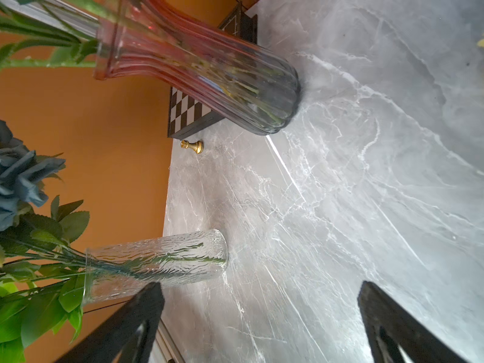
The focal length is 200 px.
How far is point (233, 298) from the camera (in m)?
0.35
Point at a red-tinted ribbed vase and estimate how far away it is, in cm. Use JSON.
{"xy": [156, 43], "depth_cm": 18.2}
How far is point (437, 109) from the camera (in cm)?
17.4
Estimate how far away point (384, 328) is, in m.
0.08
